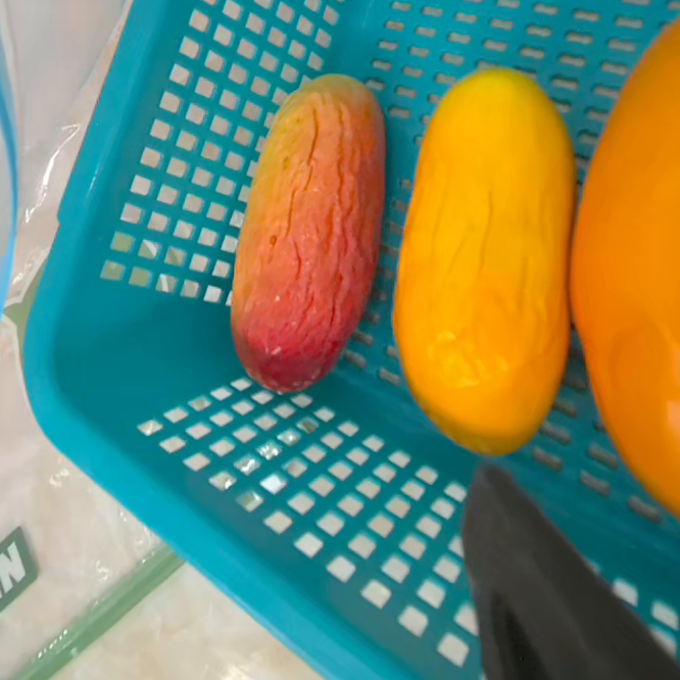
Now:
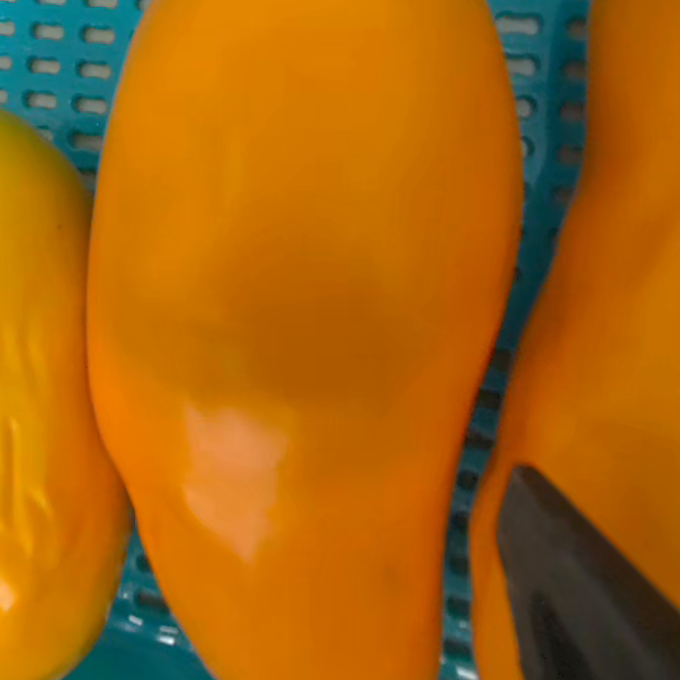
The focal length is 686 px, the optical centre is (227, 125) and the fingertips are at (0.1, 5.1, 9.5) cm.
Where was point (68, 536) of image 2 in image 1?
[550, 338]
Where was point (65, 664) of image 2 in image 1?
[522, 432]
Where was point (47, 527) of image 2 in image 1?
[541, 325]
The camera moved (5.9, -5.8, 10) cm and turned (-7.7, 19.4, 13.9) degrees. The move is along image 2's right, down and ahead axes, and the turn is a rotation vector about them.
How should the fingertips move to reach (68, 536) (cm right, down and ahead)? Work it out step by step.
Match in image 1: (550, 338)
Lens distortion: small
Without the rotation = (550, 338) rotated by (7.7, -19.4, -13.9) degrees = (319, 178)
Disparity in y = 178 - 536 = -358 px
Pixels from centre = 178 - 125 = 53 px
Depth = (focal length * move down - pixels from centre * move ahead) / disparity = (686 * (-5.8) - 53 * 10) / (-358) = (-3978.8 - 530) / (-358) = -4508.8 / (-358) = 12.6 cm
Right of the camera ≈ -2.9 cm
Down from the camera ≈ 7.1 cm
Offset = (right, down, depth) - fingertips = (-2.9, 7.1, 12.6) - (0.1, 5.1, 9.5) = (-3.0, 2.0, 3.1) cm
Between the fingers? no
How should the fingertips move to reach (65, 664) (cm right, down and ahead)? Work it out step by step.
Match in image 1: (522, 432)
Lens distortion: small
Without the rotation = (522, 432) rotated by (7.7, -19.4, -13.9) degrees = (314, 263)
Disparity in y = 263 - 664 = -401 px
Pixels from centre = 263 - 125 = 138 px
Depth = (focal length * move down - pixels from centre * move ahead) / disparity = (686 * (-5.8) - 138 * 10) / (-401) = (-3978.8 - 1380) / (-401) = -5358.8 / (-401) = 13.4 cm
Right of the camera ≈ -3.2 cm
Down from the camera ≈ 9.8 cm
Offset = (right, down, depth) - fingertips = (-3.2, 9.8, 13.4) - (0.1, 5.1, 9.5) = (-3.3, 4.7, 3.9) cm
Between the fingers? no
